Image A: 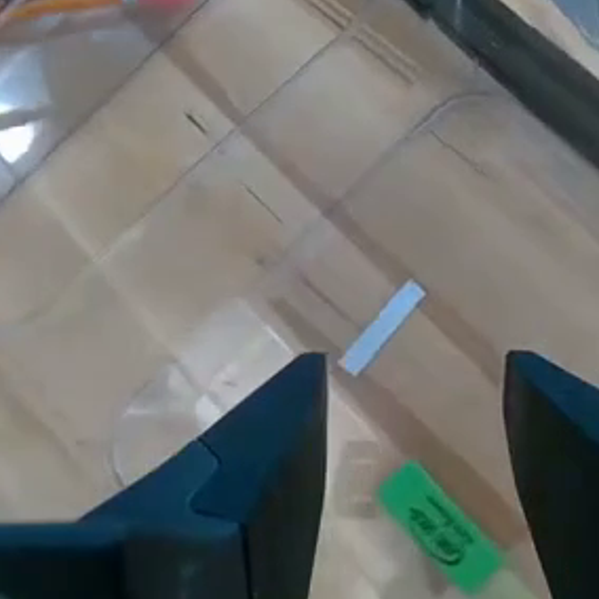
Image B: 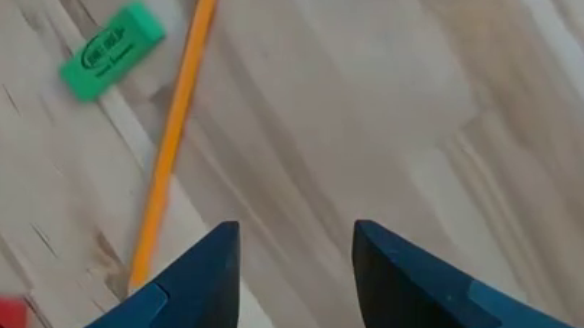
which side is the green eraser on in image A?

Right

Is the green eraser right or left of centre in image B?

Left

